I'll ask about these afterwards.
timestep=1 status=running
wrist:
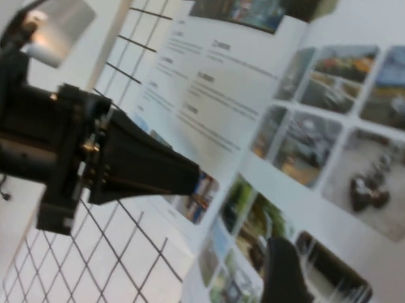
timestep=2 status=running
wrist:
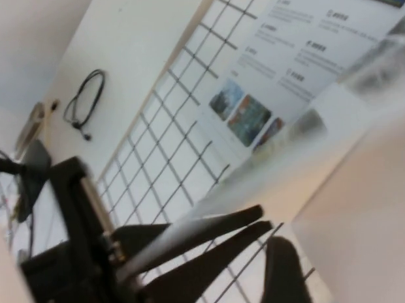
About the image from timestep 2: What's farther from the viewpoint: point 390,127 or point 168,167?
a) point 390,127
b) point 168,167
b
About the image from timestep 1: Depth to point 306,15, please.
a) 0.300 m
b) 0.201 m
a
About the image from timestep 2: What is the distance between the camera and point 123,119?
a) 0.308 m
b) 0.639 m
b
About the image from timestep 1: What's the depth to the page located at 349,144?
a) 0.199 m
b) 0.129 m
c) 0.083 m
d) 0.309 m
a
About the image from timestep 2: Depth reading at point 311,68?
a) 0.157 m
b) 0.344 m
b
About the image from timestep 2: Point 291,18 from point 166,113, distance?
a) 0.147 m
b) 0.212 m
b
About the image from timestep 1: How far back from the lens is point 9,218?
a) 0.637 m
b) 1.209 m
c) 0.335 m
a
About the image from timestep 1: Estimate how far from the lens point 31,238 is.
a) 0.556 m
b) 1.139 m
a
